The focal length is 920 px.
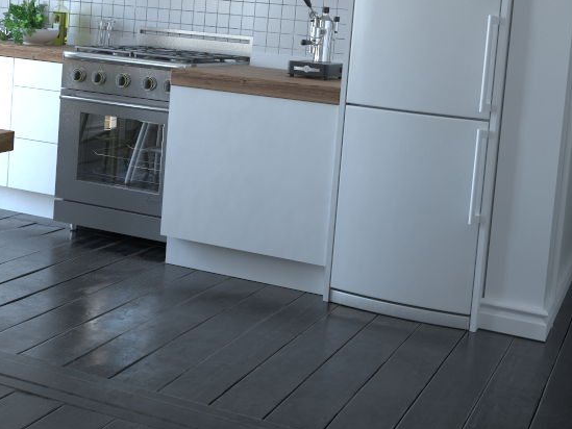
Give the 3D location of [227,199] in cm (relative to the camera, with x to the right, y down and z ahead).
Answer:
(-25, -7, 393)

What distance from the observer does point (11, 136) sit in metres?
2.89

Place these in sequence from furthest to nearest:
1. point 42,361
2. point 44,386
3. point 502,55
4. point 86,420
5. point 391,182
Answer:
1. point 391,182
2. point 502,55
3. point 42,361
4. point 44,386
5. point 86,420

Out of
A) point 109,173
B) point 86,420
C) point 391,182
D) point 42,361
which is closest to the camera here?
point 86,420

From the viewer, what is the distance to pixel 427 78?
3465 mm

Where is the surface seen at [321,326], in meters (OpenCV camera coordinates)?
(0.13, 0.41, 3.52)

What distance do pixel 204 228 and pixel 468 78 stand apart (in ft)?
4.32

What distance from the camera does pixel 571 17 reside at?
3.31 meters

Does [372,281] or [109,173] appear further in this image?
[109,173]

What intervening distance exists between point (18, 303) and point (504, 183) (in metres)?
1.89

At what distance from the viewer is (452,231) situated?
355cm

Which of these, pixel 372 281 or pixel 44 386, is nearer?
pixel 44 386

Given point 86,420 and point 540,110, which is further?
point 540,110

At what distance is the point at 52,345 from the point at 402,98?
155cm

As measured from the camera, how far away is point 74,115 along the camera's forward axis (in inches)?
173

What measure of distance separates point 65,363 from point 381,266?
1297 millimetres

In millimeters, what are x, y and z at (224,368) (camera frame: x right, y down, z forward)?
(-198, 489, 3064)

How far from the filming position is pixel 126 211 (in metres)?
4.37

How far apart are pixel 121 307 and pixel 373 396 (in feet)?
3.62

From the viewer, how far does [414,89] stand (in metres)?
3.49

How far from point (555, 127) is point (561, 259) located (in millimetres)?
811

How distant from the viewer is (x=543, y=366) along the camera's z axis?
3306mm

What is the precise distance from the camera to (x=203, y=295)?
148 inches
